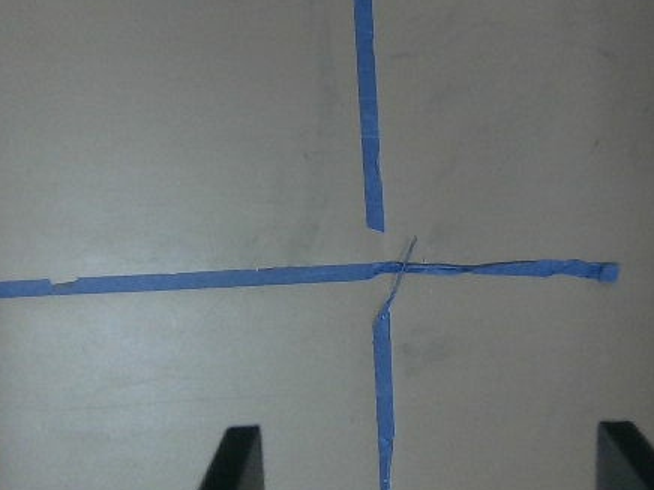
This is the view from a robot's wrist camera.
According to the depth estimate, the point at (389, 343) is 41.2cm from the camera.
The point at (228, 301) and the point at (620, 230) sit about 22.9cm from each other.
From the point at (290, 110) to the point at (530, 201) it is 14.4cm.
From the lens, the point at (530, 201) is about 38.6cm away.
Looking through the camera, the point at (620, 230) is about 38.6cm away.
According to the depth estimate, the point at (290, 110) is 38.5cm from the camera.
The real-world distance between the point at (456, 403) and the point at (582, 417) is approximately 7.6cm.
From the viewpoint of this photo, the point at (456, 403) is 41.7cm away.
